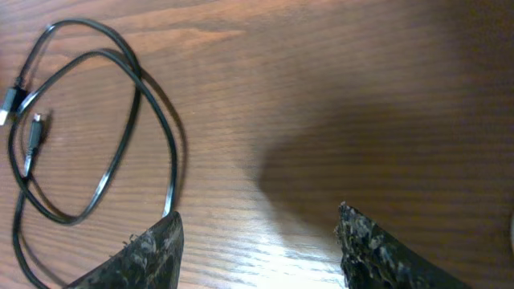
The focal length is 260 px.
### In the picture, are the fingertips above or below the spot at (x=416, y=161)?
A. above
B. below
B

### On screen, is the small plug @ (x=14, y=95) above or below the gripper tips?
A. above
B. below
A

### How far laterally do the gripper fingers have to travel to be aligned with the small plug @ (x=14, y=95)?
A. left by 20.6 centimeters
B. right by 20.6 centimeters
A

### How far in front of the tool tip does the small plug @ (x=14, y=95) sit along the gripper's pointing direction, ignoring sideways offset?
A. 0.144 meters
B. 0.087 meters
A

